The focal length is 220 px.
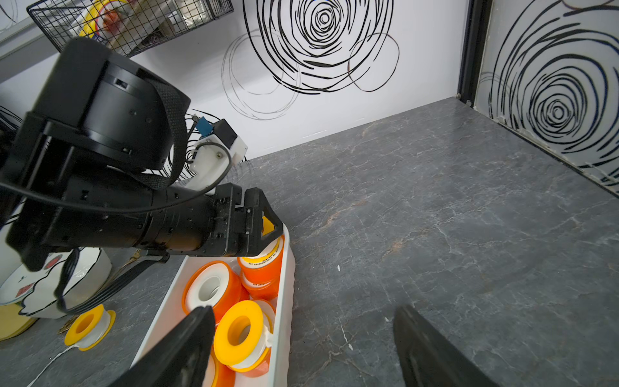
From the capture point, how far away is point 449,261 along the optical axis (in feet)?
0.865

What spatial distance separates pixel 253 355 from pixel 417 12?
0.653m

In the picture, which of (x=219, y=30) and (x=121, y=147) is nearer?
(x=121, y=147)

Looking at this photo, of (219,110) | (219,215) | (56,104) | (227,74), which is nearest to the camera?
(56,104)

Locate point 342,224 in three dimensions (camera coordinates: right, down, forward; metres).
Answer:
(0.065, 0.049, 0.357)

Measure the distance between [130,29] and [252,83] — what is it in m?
0.258

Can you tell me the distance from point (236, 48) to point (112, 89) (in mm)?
462

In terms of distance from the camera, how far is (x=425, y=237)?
29.5cm

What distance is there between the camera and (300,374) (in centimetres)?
23.0

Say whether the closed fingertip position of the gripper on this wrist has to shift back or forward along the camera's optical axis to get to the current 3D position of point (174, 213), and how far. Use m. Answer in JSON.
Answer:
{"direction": "forward", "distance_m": 0.087}

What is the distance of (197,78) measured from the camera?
0.554 m

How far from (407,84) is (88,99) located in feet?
2.002

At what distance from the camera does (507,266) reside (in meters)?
0.241

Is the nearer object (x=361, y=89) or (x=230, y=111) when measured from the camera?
(x=361, y=89)

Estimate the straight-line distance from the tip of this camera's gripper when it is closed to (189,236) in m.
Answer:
0.147

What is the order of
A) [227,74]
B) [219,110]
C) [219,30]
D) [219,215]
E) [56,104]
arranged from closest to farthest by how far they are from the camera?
[56,104] < [219,215] < [219,30] < [227,74] < [219,110]

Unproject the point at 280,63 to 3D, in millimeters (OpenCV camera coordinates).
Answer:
(-54, -296, 533)

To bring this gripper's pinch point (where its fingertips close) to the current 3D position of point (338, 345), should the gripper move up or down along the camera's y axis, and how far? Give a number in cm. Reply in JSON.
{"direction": "down", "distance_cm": 10.6}

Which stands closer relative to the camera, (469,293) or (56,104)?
(56,104)

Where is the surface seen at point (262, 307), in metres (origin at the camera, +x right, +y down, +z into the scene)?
(-0.049, 0.130, 0.263)

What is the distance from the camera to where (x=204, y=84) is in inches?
22.06

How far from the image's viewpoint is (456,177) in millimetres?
352

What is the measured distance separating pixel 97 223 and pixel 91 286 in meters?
0.411

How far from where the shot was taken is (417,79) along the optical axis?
0.543 m

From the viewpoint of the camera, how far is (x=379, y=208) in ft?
1.172

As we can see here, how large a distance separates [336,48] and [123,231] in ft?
1.766

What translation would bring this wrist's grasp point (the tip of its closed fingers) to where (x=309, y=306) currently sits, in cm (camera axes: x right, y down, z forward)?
(0.8, 8.5, 18.2)
